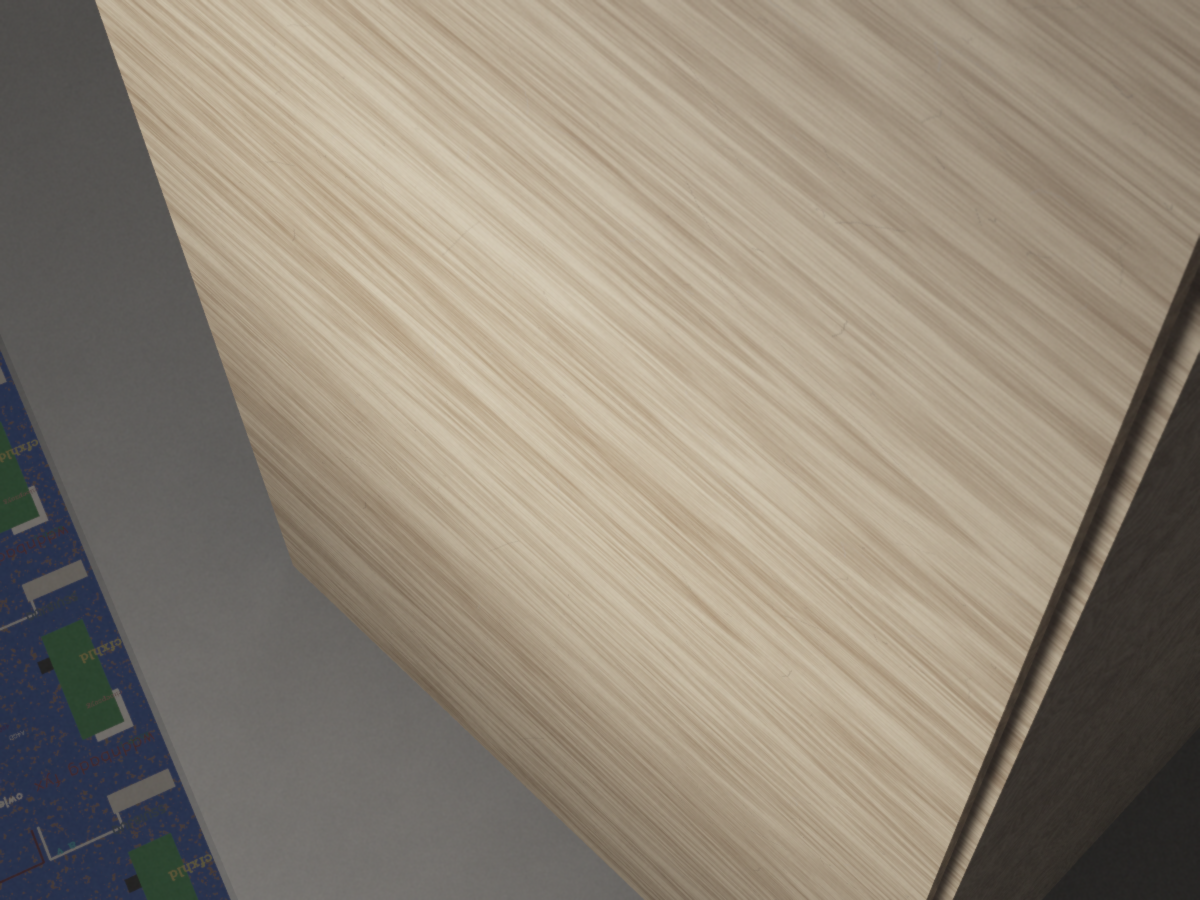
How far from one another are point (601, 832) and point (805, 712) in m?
0.23

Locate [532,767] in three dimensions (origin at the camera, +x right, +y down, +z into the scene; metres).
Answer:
(-0.019, 0.089, 0.674)

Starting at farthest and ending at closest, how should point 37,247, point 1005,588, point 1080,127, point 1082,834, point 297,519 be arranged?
point 37,247
point 297,519
point 1082,834
point 1005,588
point 1080,127

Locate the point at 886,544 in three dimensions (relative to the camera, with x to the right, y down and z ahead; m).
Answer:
(0.043, 0.014, 0.359)

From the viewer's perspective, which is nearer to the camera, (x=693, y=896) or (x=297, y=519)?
(x=693, y=896)

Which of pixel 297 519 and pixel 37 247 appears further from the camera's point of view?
pixel 37 247

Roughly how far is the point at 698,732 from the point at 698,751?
0.49 inches

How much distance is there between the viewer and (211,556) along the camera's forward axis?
2.409 ft

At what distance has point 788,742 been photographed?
0.47 m

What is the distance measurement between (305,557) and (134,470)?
74 millimetres

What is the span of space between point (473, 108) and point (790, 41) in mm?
96

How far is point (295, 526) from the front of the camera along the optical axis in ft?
2.25

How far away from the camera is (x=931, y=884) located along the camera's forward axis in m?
0.46

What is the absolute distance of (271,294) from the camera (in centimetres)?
52.6

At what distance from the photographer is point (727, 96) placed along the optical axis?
0.30 metres

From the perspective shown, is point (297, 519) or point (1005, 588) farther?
point (297, 519)

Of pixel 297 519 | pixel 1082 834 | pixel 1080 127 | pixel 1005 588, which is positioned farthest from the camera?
pixel 297 519

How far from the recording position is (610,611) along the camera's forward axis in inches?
19.68

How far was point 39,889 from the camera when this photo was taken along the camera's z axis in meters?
1.45

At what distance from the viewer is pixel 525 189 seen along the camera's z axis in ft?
1.21

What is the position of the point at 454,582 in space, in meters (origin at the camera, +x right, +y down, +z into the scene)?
(-0.036, 0.032, 0.588)

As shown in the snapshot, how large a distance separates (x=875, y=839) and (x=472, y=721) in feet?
0.79
